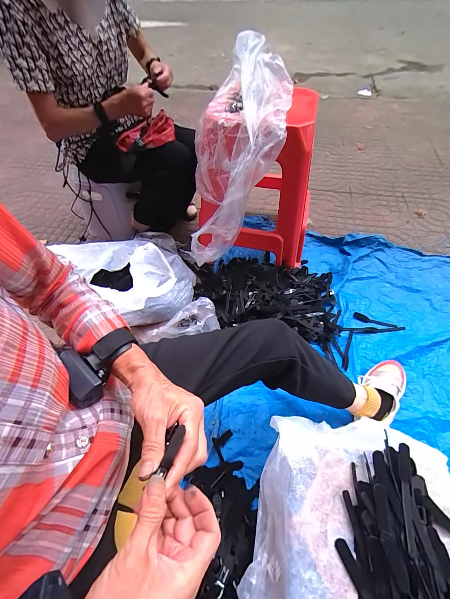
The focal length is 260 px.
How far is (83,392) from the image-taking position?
29.5cm

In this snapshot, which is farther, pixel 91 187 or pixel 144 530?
pixel 91 187

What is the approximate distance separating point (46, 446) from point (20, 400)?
0.06m

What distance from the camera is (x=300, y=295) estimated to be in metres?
0.87

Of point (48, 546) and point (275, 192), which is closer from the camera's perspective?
point (48, 546)

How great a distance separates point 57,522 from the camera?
0.879 ft

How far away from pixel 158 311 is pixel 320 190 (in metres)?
1.09

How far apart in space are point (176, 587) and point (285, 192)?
0.99 m

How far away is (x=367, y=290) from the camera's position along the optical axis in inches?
39.15

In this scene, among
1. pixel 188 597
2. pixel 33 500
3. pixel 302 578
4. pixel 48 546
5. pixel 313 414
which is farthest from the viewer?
pixel 313 414

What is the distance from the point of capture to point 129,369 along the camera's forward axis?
0.31 metres

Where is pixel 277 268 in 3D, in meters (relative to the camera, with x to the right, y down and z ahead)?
(0.187, -0.112, 0.936)

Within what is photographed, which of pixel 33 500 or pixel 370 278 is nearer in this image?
pixel 33 500

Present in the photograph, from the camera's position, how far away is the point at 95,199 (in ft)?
3.32

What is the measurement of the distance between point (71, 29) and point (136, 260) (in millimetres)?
622

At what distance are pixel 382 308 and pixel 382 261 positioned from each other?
0.750 feet

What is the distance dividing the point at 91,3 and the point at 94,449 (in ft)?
3.55

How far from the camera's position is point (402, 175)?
149.9 centimetres

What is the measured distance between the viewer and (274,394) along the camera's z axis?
0.77 meters

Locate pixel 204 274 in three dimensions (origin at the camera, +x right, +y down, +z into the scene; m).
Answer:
(-0.081, -0.099, 1.027)

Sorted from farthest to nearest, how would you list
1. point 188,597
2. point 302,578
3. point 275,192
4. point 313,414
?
point 275,192
point 313,414
point 302,578
point 188,597

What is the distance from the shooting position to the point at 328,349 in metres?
0.84

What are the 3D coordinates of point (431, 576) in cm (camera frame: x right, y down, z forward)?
(27.6, 37.0, 35.2)
